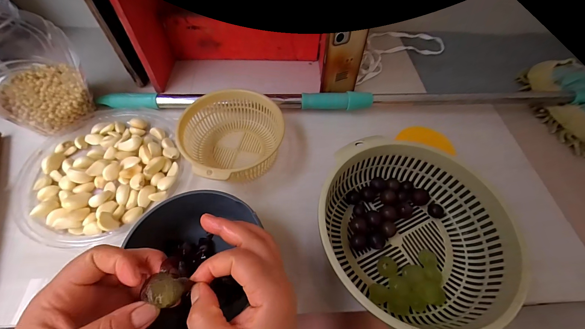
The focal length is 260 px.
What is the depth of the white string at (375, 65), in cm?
58.8
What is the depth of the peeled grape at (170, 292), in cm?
18.9
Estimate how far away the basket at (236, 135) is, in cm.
39.8
